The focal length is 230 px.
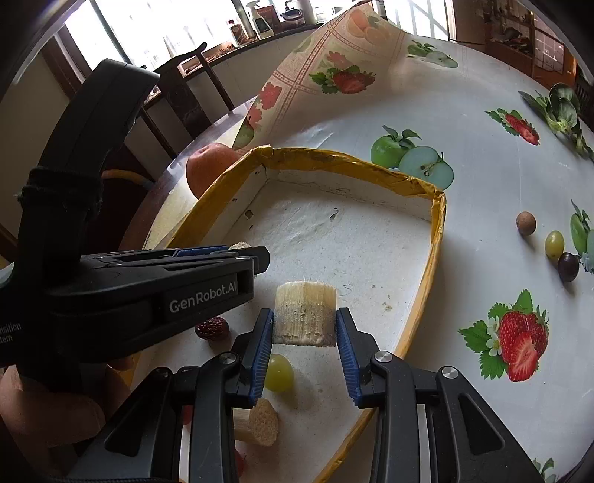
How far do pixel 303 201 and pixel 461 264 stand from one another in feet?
0.495

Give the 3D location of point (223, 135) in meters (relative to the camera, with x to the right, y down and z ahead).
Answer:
(-0.177, -0.267, 0.435)

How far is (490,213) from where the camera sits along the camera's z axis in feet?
0.507

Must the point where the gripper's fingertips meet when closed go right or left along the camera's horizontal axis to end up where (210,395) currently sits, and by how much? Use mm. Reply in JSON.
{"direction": "left", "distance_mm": 30}

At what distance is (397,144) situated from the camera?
0.209 m

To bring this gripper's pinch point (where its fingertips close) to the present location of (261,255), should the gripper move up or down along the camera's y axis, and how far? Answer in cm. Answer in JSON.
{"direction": "up", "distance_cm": 3.7}

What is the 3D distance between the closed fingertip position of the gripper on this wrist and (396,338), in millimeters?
64

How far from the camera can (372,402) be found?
6.5 cm

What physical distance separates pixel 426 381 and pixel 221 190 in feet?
0.687

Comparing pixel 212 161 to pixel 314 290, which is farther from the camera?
pixel 212 161

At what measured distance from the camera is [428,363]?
124 mm

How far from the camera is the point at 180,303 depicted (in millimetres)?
62

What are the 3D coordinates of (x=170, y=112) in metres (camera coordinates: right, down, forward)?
(-0.600, -0.650, 0.760)

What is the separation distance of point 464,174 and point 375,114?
0.421 feet

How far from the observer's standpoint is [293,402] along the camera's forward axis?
133 mm

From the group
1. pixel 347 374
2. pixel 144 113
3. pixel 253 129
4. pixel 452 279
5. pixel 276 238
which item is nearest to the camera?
pixel 347 374

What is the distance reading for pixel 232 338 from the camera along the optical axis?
16.8 centimetres

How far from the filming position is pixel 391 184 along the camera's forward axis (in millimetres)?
168

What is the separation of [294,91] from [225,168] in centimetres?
16.1

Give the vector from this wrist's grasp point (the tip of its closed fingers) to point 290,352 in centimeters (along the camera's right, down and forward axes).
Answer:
(-1.0, 3.1, 2.3)

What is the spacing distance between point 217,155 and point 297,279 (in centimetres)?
16.0

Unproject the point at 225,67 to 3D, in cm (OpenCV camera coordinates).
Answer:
(-37.4, -90.7, 77.1)

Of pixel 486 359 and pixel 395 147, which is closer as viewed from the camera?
pixel 486 359

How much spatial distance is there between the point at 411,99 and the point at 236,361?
0.320 meters

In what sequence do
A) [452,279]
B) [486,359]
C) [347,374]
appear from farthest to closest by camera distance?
[452,279] → [486,359] → [347,374]

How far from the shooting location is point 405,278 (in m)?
0.155

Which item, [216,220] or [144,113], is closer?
[216,220]
